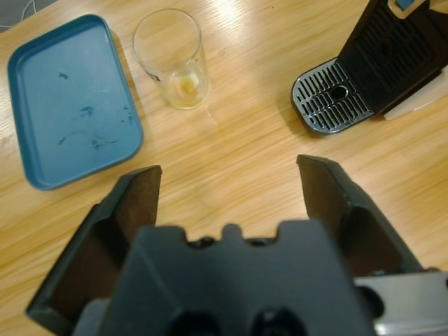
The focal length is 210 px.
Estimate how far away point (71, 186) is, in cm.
27.6
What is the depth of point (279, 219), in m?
0.252
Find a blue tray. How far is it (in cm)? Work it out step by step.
Pixel: (78, 126)
Edge pixels: (15, 119), (126, 82)
Size in the image = √((126 - 15)² + (119 - 82)²) = 117 px
Real size ≈ 16.7 cm
Distance from the camera = focal length · real size / size in the image = 210 · 16.7 / 117 = 30.0 cm
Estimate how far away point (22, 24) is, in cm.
32.0
